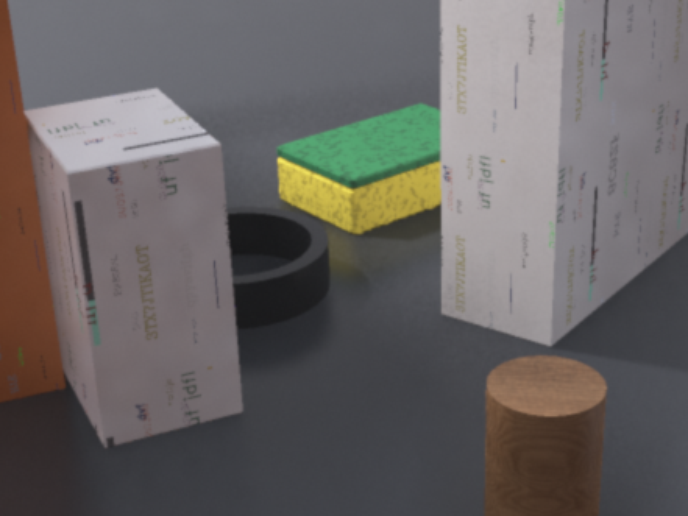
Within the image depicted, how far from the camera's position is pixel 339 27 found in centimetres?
109.4

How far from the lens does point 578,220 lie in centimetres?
58.2

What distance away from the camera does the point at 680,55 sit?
63.1 centimetres

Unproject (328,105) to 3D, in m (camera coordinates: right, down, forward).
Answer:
(-0.011, -0.106, 0.911)

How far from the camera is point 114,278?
0.499 meters

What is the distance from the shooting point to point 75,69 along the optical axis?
1.015 metres

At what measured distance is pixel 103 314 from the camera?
503mm

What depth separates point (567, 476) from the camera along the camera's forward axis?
0.441 metres

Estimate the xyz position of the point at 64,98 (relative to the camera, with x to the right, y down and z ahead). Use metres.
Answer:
(-0.203, -0.116, 0.948)

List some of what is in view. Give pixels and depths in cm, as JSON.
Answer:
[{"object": "cylinder", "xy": [543, 455], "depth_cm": 43.7}]

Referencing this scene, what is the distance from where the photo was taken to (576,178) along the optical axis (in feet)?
1.871
